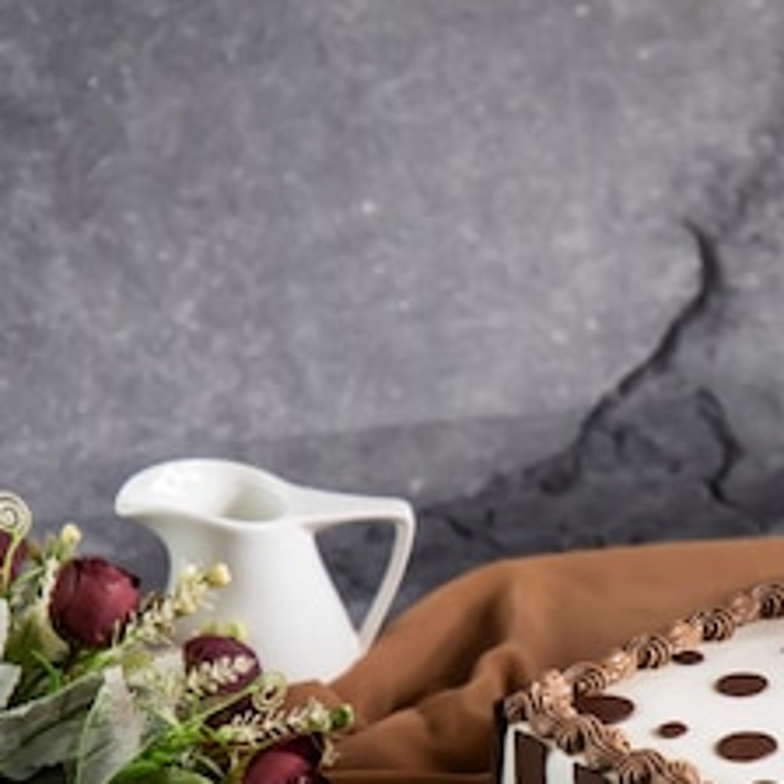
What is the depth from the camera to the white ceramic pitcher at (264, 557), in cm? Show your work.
Edges: (114, 501), (408, 569)
Real span parallel to the image plane: about 10.4 cm
Apparent span = sqrt((408 - 114)^2 + (569 - 501)^2) = 302 px
Focal length: about 4630 px
Distance from the camera = focal length * real span / apparent span = 4630 * 10.4 / 302 = 159.4 cm
